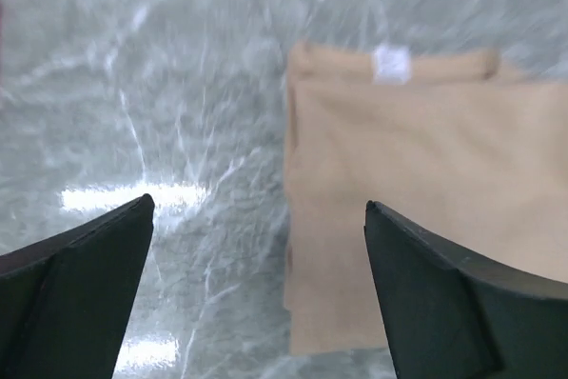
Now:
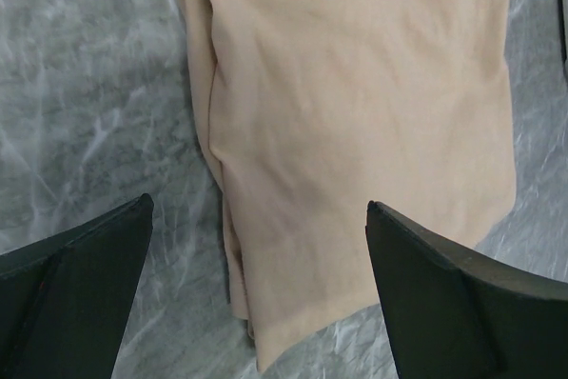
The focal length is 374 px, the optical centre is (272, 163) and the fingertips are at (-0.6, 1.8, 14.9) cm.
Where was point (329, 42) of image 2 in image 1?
[391, 140]
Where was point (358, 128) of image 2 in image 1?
[407, 201]
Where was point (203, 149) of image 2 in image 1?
[285, 191]
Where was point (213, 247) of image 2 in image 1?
[281, 255]
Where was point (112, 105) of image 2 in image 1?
[241, 154]
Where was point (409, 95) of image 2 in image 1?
[468, 185]
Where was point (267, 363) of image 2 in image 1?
[298, 355]
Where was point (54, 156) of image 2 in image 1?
[207, 174]
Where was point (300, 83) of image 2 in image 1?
[357, 162]
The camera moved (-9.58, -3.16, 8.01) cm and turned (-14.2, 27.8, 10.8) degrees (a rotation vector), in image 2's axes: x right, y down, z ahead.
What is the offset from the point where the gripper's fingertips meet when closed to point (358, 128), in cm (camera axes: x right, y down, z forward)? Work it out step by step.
Same point in image 1: (407, 201)
Lens distortion: small
Corrected for the turn = (407, 201) rotated by (14.2, -27.8, -10.8) degrees = (216, 99)
Disparity in x = 216 − 358 = -142 px
Pixels from centre = 216 − 272 = -56 px
Depth = (focal length × move right − pixels from centre × move ahead) / disparity = (374 × (-9.58) − (-56) × 8.01) / (-142) = (-3582.92 − (-448.56)) / (-142) = -3134.36 / (-142) = 22.1 cm
Right of the camera = (x − centre x) × depth / focal length = (358 − 272) × 22.1 / 374 = 5.1 cm
Down from the camera = (y − centre y) × depth / focal length = (128 − 163) × 22.1 / 374 = -2.1 cm
Offset = (right, down, depth) − fingertips = (5.1, -2.1, 22.1) − (-0.6, 1.8, 14.9) = (5.7, -3.9, 7.2) cm
Is that point where the fingertips would close? no
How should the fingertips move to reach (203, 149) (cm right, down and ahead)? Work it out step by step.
Same point in image 1: (285, 191)
Lens distortion: small
Corrected for the turn = (285, 191) rotated by (14.2, -27.8, -10.8) degrees = (86, 110)
Disparity in x = 86 − 203 = -117 px
Pixels from centre = 86 − 272 = -186 px
Depth = (focal length × move right − pixels from centre × move ahead) / disparity = (374 × (-9.58) − (-186) × 8.01) / (-117) = (-3582.92 − (-1489.86)) / (-117) = -2093.06 / (-117) = 17.9 cm
Right of the camera = (x − centre x) × depth / focal length = (203 − 272) × 17.9 / 374 = -3.3 cm
Down from the camera = (y − centre y) × depth / focal length = (149 − 163) × 17.9 / 374 = -0.7 cm
Offset = (right, down, depth) − fingertips = (-3.3, -0.7, 17.9) − (-0.6, 1.8, 14.9) = (-2.7, -2.5, 3.0) cm
Is that point where the fingertips would close? no
